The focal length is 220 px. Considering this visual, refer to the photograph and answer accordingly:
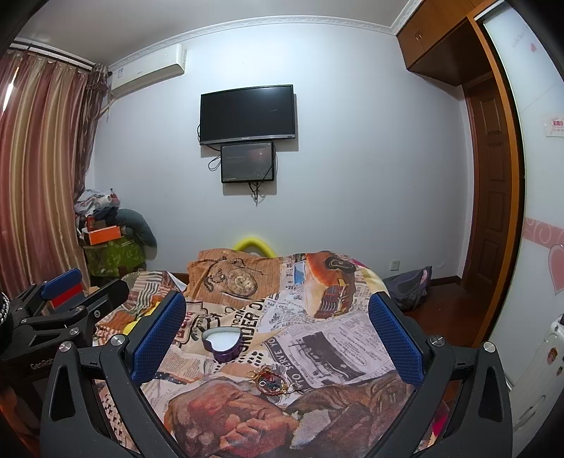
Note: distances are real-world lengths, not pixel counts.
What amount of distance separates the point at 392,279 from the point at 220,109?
6.277ft

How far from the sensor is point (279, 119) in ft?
4.64

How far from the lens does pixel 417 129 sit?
4.560 feet

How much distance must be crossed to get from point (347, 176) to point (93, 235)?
1.98 meters

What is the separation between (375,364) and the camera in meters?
0.34

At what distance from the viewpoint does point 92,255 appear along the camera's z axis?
1.33 metres

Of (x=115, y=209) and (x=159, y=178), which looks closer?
(x=115, y=209)

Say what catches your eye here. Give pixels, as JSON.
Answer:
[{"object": "curtain", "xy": [39, 169]}]

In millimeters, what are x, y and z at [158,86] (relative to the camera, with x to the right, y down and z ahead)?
(-1072, -1355, 1456)

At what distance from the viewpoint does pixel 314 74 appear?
136.9cm

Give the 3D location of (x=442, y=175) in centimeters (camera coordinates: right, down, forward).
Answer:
(147.1, -50.7, 144.7)

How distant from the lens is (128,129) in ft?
5.12

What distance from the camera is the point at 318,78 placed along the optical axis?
1.38 metres

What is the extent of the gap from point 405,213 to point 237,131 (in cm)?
146.8

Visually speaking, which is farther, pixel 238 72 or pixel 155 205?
pixel 155 205

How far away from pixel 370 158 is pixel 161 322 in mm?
1722

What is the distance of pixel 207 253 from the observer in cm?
97.6

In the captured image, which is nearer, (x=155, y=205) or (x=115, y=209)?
(x=115, y=209)
